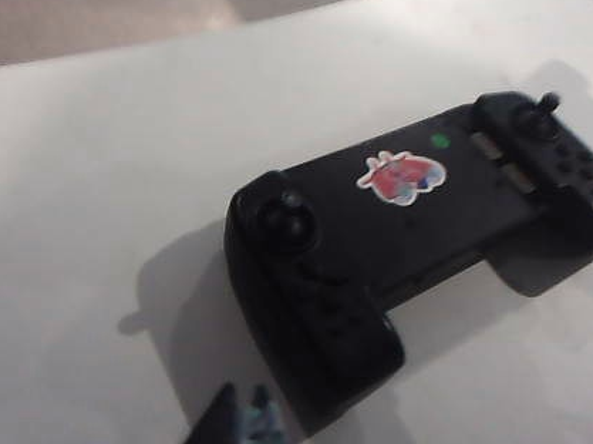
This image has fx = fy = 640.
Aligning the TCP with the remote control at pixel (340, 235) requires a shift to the right.
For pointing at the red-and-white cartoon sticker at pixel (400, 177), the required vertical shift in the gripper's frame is down.
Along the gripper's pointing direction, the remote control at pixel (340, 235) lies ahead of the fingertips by 17.6 cm.
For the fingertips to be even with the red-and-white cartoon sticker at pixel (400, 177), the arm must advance 22.2 cm.
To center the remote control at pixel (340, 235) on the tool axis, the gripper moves 2.5 cm to the right and 9.9 cm down.
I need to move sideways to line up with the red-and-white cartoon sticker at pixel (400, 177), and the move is 5.7 cm to the right.
